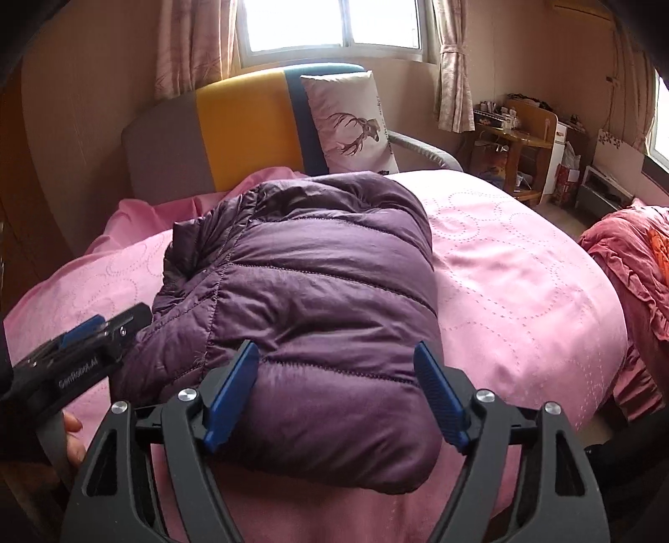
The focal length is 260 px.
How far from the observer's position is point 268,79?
0.796m

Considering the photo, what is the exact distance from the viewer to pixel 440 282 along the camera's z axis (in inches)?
11.23

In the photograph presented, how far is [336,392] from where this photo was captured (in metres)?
0.098

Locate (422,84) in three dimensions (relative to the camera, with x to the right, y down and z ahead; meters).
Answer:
(0.550, -1.204, 1.184)

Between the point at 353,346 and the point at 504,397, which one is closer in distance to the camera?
the point at 353,346

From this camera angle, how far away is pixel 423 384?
0.322 feet

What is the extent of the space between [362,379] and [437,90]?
174.9 centimetres

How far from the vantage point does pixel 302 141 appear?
0.949 meters

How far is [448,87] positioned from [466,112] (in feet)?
0.604

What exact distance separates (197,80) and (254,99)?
342 millimetres

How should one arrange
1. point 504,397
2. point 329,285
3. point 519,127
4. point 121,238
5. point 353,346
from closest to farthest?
1. point 353,346
2. point 329,285
3. point 504,397
4. point 121,238
5. point 519,127

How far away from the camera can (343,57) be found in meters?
1.009

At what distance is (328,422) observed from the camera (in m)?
0.088

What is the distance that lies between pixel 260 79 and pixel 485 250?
103.5 centimetres

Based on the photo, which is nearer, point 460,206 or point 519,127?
point 460,206

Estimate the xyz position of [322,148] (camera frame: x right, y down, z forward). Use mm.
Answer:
(-45, -529, 949)

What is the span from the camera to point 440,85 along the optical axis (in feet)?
3.774

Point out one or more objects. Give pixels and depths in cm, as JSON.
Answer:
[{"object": "white deer-print cushion", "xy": [356, 121], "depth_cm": 86.4}, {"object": "dark purple quilted puffer jacket", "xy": [301, 301], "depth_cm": 12.6}]
